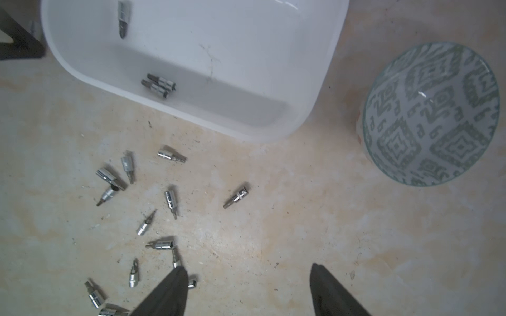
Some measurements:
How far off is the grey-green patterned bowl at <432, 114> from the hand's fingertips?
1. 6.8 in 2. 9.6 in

2

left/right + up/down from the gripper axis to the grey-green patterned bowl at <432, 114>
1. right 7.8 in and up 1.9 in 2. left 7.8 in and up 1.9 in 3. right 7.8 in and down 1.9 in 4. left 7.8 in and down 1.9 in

1

